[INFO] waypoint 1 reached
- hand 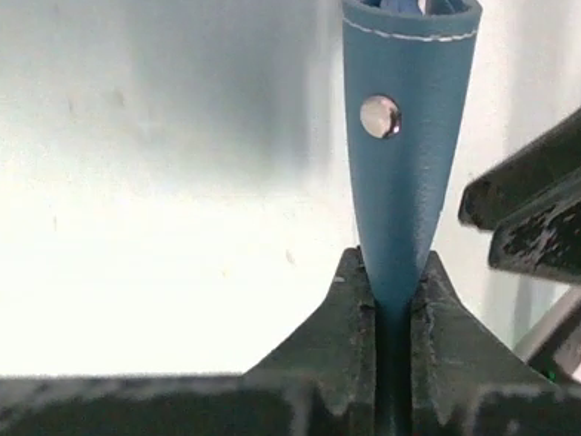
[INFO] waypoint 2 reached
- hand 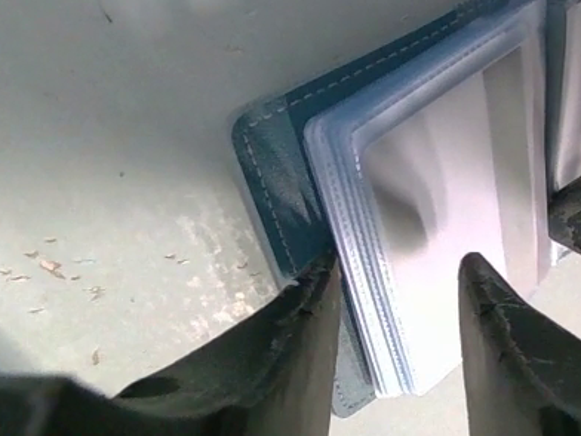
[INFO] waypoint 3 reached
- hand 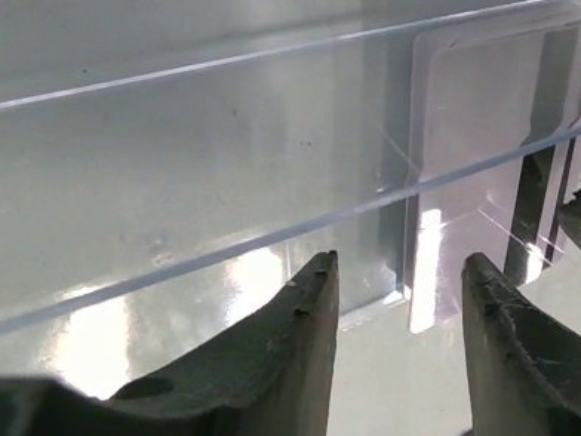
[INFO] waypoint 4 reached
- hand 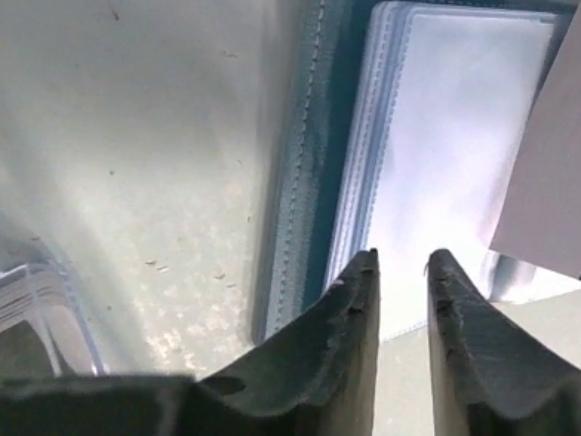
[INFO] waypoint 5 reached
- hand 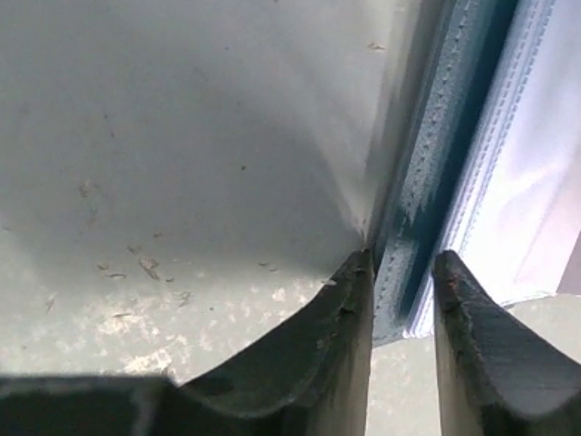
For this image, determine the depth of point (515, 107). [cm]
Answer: 13.8
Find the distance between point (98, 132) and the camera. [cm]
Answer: 10.8
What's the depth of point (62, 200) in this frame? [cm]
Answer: 11.2
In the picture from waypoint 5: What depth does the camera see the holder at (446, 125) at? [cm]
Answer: 13.5
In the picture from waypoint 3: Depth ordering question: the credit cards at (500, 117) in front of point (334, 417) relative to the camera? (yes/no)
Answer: yes
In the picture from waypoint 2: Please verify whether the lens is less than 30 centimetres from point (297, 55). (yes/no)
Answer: yes
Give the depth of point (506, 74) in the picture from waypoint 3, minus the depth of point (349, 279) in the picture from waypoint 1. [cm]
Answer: 3.9
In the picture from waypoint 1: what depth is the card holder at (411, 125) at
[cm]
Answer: 9.3
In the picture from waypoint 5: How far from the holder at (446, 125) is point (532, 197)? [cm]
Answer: 4.0
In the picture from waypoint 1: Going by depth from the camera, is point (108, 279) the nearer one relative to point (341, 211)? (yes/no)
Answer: yes
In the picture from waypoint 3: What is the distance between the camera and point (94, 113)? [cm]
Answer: 13.3
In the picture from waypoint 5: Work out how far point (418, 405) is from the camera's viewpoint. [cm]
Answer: 19.8
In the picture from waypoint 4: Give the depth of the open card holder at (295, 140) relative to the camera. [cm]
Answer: 15.2
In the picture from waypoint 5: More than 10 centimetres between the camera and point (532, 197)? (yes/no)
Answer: yes
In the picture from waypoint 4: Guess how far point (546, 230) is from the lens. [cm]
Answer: 18.5
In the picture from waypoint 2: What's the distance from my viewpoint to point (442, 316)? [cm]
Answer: 17.0
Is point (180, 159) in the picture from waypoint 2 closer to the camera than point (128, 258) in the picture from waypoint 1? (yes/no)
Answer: yes
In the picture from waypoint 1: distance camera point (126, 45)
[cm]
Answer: 14.2
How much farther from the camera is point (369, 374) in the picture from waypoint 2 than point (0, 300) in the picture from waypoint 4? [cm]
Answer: 3.4
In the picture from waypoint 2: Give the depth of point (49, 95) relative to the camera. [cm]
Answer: 12.3
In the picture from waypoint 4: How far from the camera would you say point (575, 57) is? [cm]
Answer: 16.1
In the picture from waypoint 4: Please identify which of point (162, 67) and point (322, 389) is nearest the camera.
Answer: point (322, 389)
